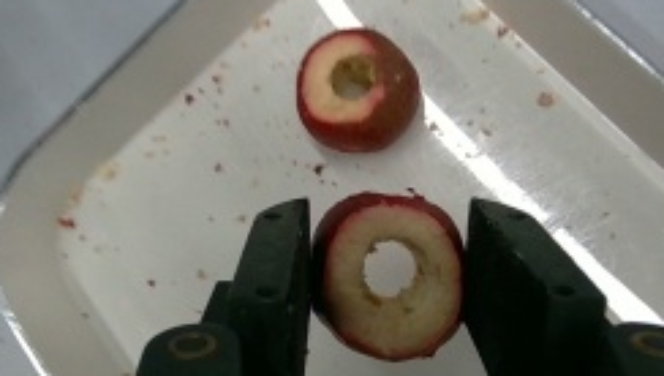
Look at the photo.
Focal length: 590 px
### Kindly provide the distance between the red cored fruit slice at <363, 320> and the tray at <581, 194>. Answer in m.
0.075 m

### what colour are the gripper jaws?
The jaws are black or very dark.

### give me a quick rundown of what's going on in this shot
A gripper with two dark jaws is positioned around a cored, apple-like fruit piece in a shallow tray. A second cored piece sits farther back in the tray. Small bits of debris are scattered around them.

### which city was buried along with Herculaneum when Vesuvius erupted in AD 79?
Pompeii

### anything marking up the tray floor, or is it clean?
It's not clean; small reddish and brownish specks and bits are scattered across it.

